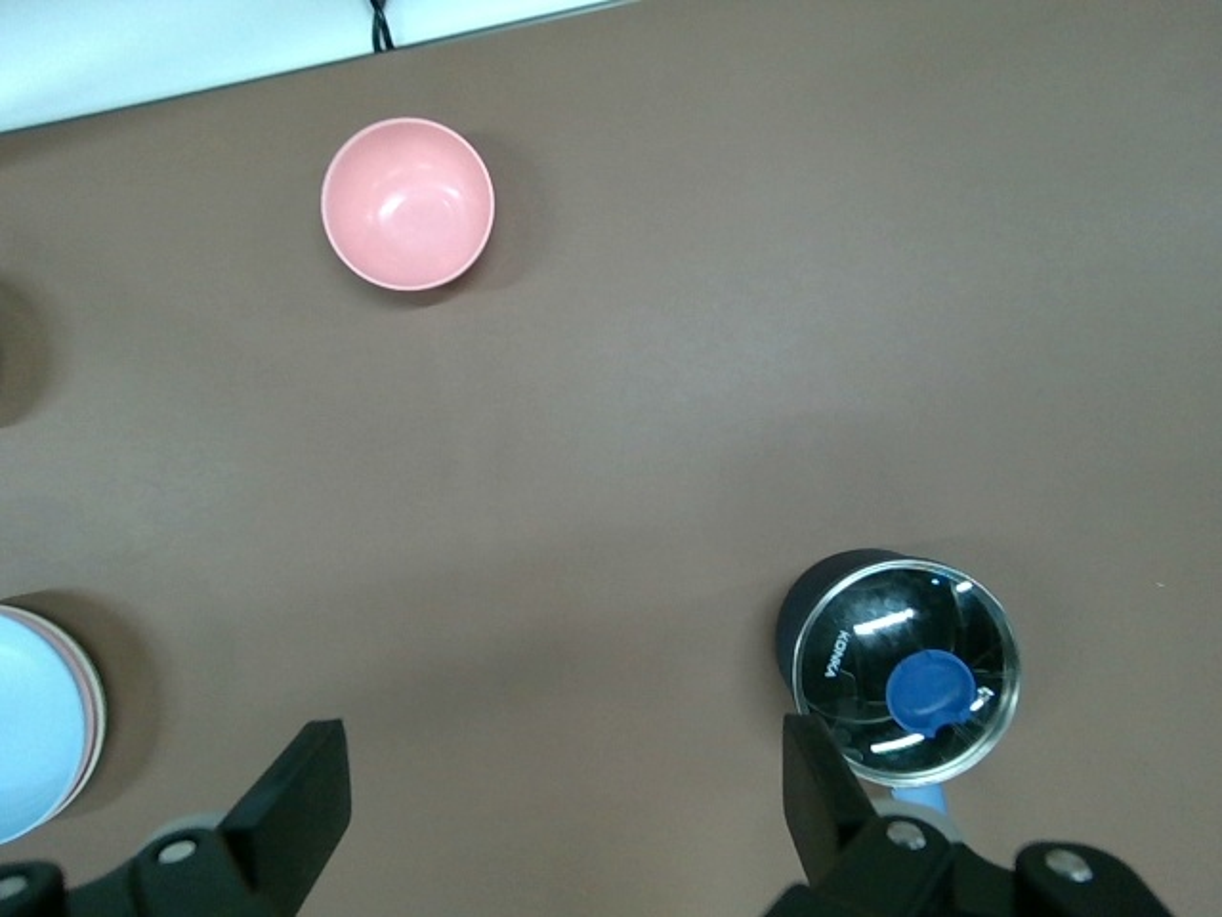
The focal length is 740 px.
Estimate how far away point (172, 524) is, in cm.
63.2
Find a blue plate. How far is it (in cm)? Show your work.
Pixel: (35, 734)
Edge pixels: (43, 640), (43, 822)
Size in the image = 822 − 640 = 182 px
Real size ≈ 15.0 cm
Distance = focal length × real size ÷ size in the image = 740 × 15.0 ÷ 182 = 61.0 cm
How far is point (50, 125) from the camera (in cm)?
62.7
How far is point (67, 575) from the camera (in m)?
0.631
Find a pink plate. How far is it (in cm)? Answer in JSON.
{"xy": [92, 709], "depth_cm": 59.9}
